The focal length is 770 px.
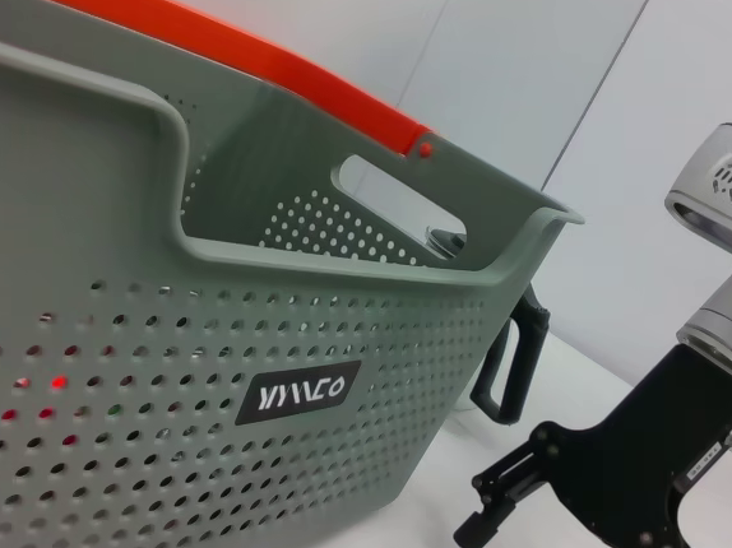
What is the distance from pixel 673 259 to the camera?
2.985 feet

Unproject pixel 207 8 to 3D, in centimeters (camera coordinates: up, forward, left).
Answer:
(16.4, 48.2, 9.8)

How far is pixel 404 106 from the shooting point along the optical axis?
67.4 centimetres

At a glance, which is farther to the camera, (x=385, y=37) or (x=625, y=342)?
(x=625, y=342)

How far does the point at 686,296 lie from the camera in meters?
0.904

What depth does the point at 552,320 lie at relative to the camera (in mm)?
994

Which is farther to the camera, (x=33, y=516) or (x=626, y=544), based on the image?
(x=626, y=544)

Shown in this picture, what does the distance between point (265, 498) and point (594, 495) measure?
0.153m

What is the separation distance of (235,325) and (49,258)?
6.9cm

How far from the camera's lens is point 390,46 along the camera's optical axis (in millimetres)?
620

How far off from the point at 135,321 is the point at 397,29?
1.497 ft

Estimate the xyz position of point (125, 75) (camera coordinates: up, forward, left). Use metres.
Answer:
(0.115, 0.452, 0.139)

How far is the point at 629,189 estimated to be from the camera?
932 mm

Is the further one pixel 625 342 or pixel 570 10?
pixel 625 342

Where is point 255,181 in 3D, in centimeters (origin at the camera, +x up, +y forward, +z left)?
(6.3, 53.1, 7.5)

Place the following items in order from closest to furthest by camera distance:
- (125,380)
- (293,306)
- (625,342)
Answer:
1. (125,380)
2. (293,306)
3. (625,342)

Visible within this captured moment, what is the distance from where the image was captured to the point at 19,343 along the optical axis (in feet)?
0.648

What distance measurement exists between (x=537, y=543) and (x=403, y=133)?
10.60 inches

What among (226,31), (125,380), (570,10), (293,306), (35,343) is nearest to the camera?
(35,343)

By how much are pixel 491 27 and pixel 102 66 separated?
38.7 cm

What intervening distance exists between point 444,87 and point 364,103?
0.216 meters

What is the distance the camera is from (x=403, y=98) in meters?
0.668

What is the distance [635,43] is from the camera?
918 millimetres
